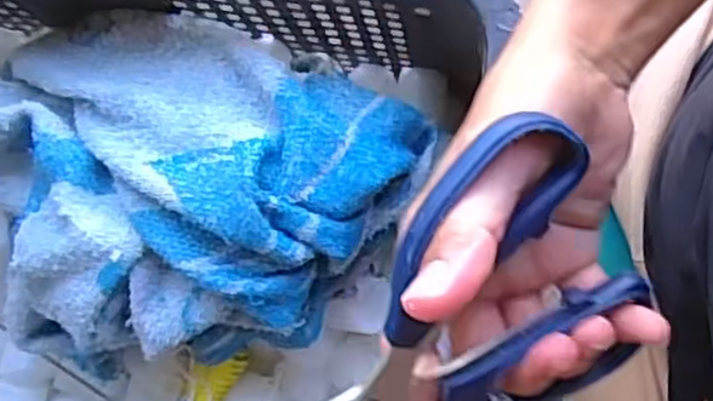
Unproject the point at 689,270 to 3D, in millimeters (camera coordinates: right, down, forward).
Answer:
(163, 34, 384)

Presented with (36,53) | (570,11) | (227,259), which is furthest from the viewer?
(36,53)

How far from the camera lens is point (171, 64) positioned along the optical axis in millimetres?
470

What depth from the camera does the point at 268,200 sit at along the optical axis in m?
0.43

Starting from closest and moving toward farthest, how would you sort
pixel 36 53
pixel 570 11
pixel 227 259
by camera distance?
1. pixel 570 11
2. pixel 227 259
3. pixel 36 53

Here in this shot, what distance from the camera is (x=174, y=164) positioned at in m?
0.43

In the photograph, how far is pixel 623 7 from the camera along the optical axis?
28.0 centimetres

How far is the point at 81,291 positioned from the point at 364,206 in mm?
164

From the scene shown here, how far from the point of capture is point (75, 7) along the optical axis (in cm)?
50.7

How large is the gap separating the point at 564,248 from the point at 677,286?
132mm

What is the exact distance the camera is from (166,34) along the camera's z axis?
0.48 meters

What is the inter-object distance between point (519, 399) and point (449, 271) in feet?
0.28

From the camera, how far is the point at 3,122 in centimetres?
48.1

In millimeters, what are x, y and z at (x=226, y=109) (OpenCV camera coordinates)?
(-72, -51, 449)

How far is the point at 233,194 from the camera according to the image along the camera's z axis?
16.40 inches

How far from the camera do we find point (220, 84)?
45.8 cm

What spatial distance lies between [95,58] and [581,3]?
317 mm

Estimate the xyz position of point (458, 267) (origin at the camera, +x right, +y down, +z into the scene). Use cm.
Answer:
(2.8, 1.8, 21.9)

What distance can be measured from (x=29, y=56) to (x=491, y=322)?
353mm

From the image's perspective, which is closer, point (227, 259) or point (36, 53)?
point (227, 259)

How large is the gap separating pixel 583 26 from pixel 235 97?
23.5 cm

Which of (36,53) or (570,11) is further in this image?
(36,53)
